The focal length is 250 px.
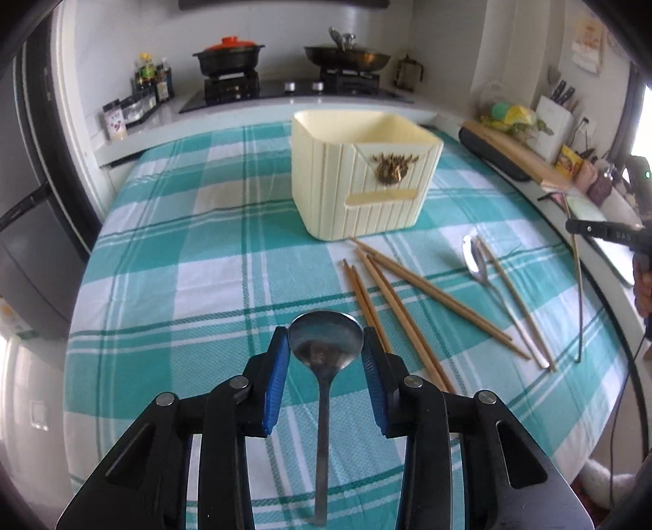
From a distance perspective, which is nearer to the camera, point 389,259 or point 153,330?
point 153,330

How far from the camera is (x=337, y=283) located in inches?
10.45

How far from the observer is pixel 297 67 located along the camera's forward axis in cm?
87.6

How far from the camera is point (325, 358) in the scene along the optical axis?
11.4 cm

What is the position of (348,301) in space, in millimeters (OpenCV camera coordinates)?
(25, 32, 252)

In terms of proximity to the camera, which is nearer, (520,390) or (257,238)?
(520,390)

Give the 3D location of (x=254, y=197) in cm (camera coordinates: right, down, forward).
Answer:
(-10.2, -10.7, 35.3)

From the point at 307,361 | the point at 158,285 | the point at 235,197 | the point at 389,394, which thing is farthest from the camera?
the point at 235,197

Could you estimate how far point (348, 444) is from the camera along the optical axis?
16.3cm

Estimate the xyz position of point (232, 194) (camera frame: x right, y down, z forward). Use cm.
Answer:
(-14.0, -11.7, 35.8)

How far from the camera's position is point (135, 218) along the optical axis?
0.32 metres

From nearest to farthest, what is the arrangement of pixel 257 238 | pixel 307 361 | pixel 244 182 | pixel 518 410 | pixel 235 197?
pixel 307 361
pixel 518 410
pixel 257 238
pixel 235 197
pixel 244 182

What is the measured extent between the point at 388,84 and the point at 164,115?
1060 millimetres

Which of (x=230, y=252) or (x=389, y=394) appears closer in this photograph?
(x=389, y=394)

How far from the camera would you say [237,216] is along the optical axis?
0.32 meters

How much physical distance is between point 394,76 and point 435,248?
46.75 inches

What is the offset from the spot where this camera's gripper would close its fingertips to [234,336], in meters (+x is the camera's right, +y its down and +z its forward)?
(-0.082, 0.027, 0.088)

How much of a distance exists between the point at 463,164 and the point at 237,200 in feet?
1.72

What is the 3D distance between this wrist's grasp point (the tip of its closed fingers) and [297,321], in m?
0.02

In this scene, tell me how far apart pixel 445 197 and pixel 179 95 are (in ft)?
3.55

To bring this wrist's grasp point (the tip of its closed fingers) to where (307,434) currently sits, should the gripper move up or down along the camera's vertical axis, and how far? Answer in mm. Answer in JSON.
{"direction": "down", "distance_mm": 94}

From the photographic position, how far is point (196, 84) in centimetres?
77.6

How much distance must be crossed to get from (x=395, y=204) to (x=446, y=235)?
10.4 cm

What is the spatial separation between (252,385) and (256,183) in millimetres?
364

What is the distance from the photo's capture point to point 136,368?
181 mm

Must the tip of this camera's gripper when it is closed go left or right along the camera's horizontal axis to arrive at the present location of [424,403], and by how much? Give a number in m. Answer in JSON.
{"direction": "right", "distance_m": 0.030}

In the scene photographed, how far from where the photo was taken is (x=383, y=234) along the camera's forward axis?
322mm
